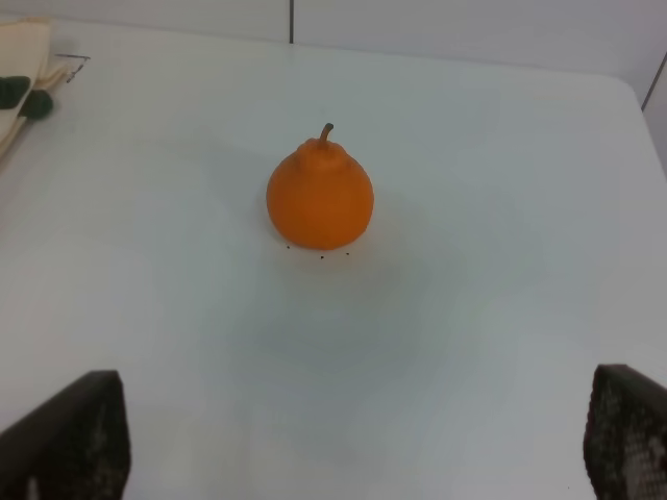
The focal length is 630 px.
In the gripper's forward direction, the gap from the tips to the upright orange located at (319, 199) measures 33.4 cm.
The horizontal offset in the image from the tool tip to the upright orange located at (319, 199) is 0.4 cm left.
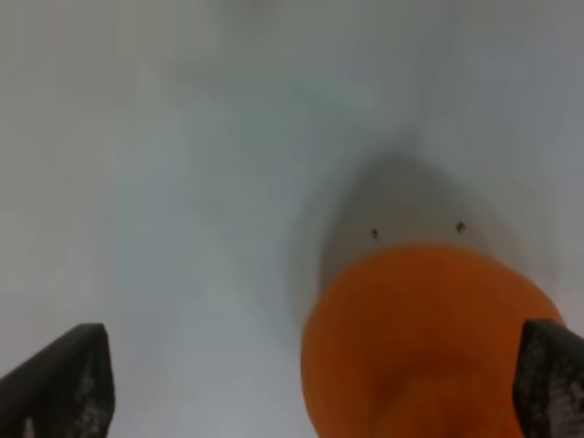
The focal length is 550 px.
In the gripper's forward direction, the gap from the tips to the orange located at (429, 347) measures 4.3 cm.
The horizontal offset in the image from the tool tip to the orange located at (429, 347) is 4.0 cm right.
